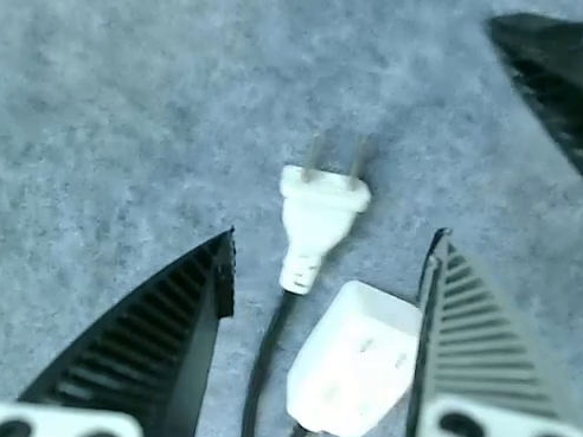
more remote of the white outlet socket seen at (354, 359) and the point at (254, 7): The white outlet socket seen at (354, 359)
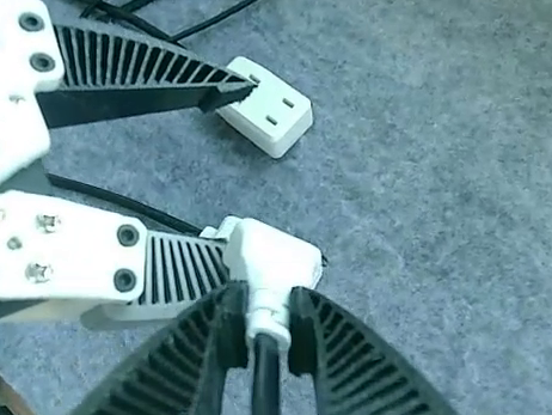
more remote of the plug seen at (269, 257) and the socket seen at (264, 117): The socket
